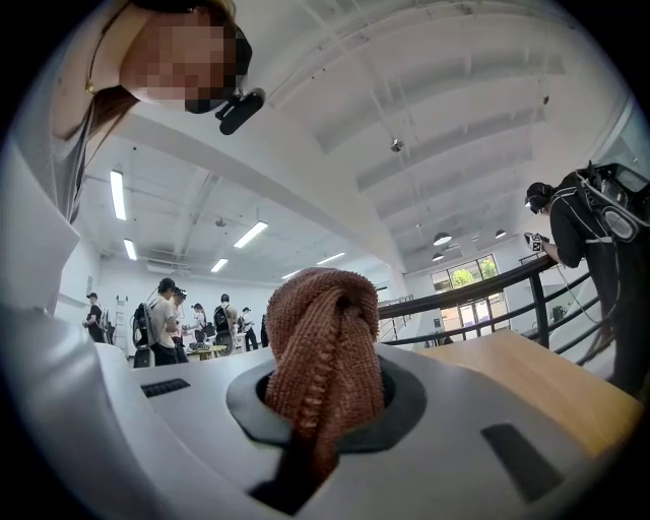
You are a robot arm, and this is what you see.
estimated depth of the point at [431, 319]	21.9 ft.
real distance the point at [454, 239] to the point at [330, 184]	20.3 ft.
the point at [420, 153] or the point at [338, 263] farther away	The point at [338, 263].
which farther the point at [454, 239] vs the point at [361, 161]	The point at [454, 239].
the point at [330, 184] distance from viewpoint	7.5 ft.
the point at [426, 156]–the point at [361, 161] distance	4.8 ft.
